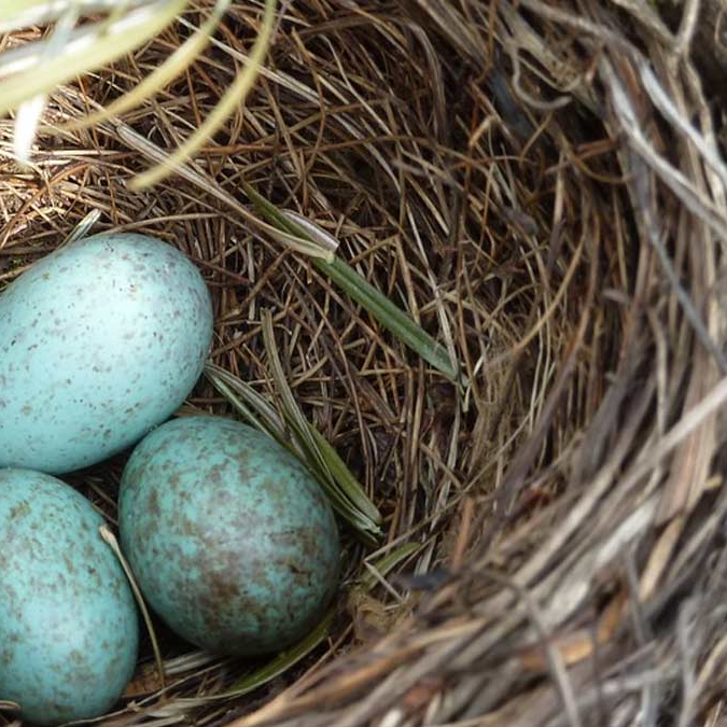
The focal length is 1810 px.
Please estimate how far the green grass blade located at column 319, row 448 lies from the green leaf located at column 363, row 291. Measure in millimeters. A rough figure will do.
17 mm

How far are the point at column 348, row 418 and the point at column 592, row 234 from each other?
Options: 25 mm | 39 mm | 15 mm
39 mm

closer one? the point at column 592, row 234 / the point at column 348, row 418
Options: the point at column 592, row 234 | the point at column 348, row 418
the point at column 592, row 234

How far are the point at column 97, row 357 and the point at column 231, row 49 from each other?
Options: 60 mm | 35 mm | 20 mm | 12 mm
35 mm

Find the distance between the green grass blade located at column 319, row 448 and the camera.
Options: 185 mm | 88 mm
185 mm

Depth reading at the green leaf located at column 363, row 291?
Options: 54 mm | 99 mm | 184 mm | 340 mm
184 mm

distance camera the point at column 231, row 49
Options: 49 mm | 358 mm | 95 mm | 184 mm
184 mm

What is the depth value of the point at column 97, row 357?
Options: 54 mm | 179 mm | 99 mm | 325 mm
179 mm

